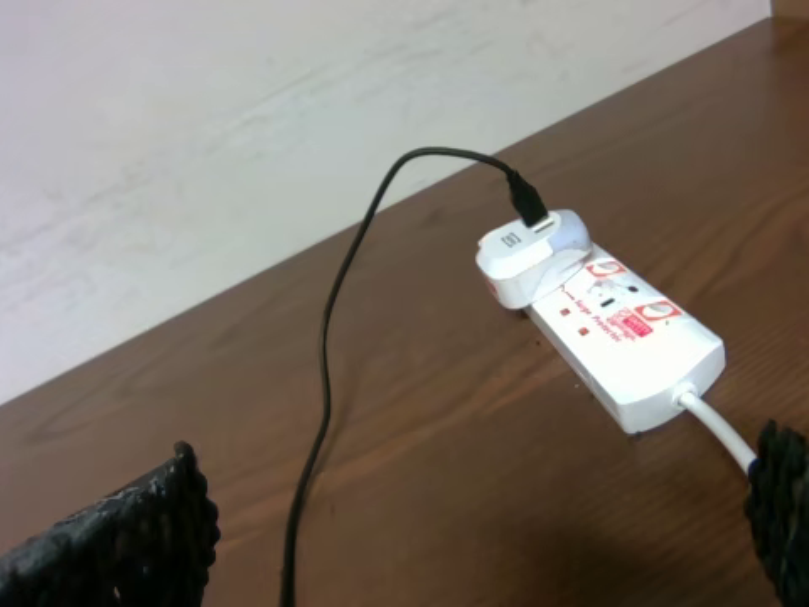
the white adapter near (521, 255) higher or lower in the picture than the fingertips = higher
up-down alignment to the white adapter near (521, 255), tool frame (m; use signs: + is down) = 0.038
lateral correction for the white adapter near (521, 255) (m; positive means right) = 0.031
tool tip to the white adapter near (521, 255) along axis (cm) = 23.2
